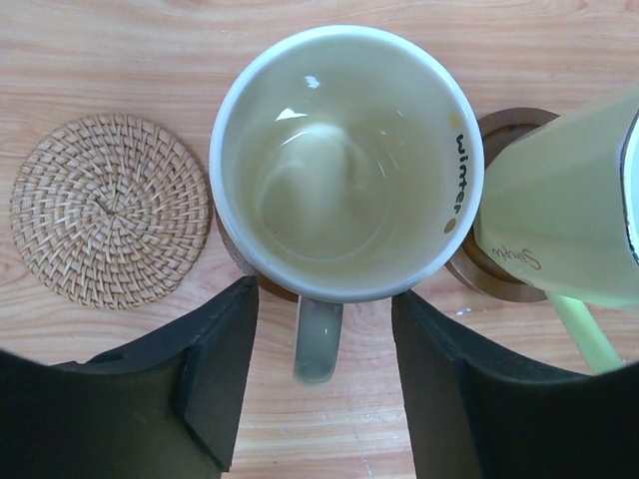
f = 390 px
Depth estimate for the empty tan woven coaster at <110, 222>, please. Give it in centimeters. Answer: 19.9 centimeters
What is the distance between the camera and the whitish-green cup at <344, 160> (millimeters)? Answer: 195 millimeters
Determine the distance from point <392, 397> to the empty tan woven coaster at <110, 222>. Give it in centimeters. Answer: 18.0 centimeters
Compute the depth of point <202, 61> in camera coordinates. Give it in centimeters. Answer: 20.8 centimeters
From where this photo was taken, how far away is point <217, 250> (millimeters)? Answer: 210 millimeters
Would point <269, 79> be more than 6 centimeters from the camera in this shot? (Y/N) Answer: Y
